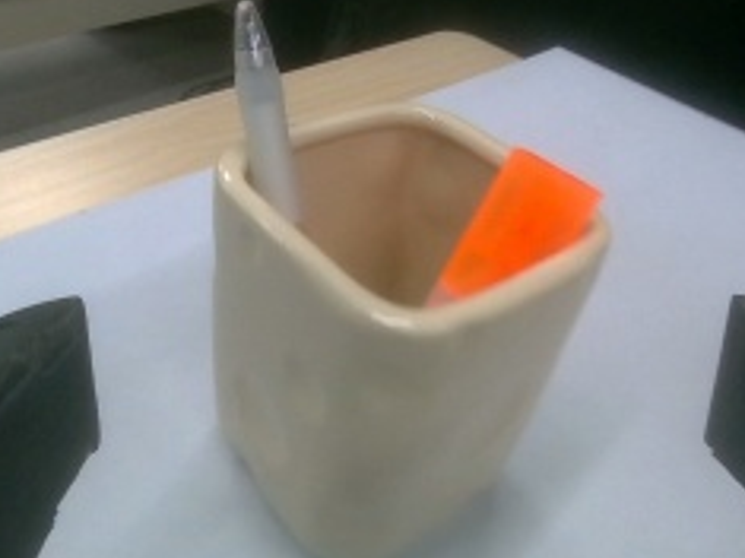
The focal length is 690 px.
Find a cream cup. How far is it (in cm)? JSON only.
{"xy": [391, 363], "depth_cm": 14.2}
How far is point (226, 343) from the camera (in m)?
0.20
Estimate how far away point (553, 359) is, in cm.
18.6
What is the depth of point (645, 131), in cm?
45.3
